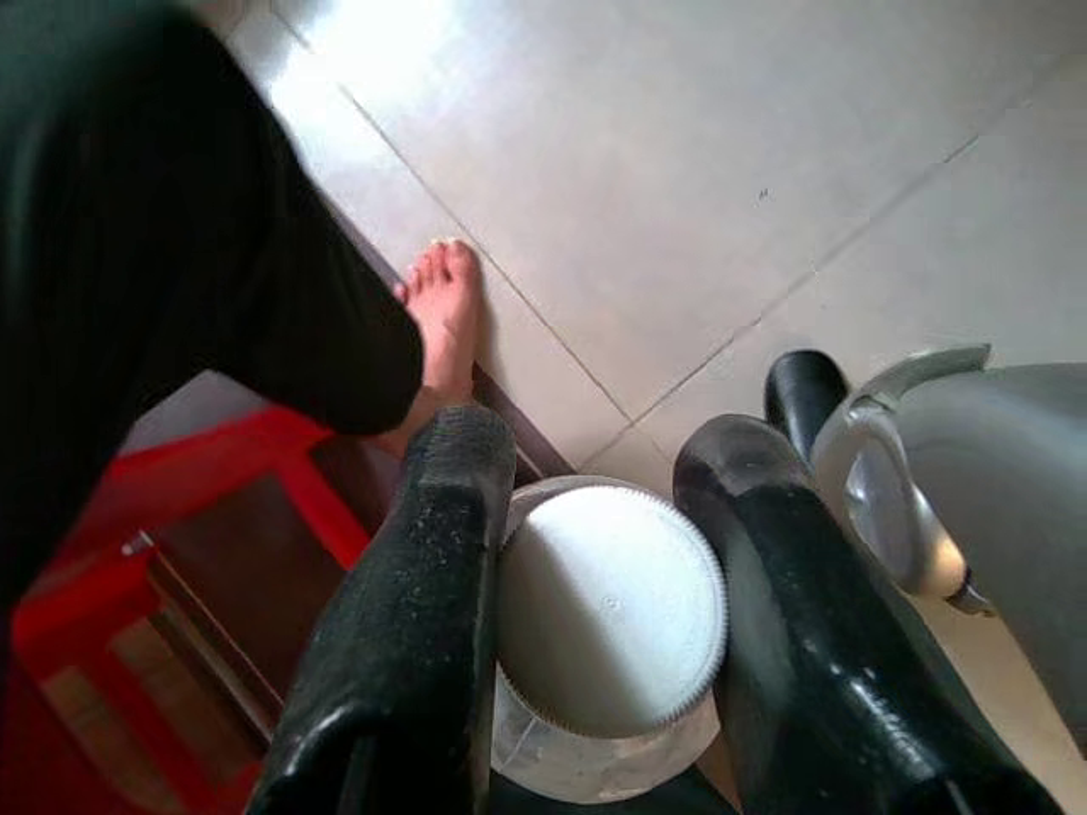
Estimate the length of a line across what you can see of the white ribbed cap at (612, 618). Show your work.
Physical span ≈ 2.7 cm
Edges: (612, 488), (612, 737)
Span in the image = 737 − 488 = 249 px
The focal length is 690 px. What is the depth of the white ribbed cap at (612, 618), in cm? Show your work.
Depth = focal length × physical span / span in the image = 690 × 2.7 / 249 = 7.5 cm
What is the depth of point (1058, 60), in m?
0.549
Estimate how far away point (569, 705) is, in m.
0.073
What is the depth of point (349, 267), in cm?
33.7
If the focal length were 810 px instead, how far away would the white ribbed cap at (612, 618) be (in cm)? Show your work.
Depth = focal length × physical span / span in the image = 810 × 2.7 / 249 = 8.8 cm
